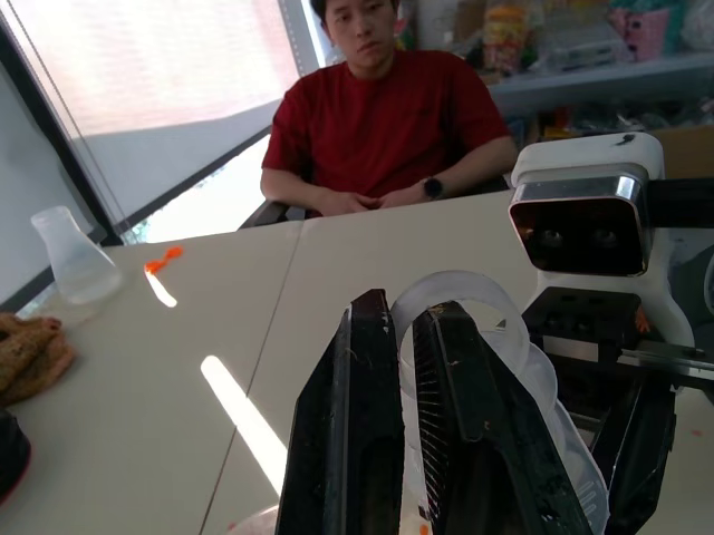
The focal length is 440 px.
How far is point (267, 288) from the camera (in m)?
0.576
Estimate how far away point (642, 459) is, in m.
0.121
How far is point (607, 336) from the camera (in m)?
0.147
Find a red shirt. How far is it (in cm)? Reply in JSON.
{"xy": [370, 138], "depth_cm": 104.5}
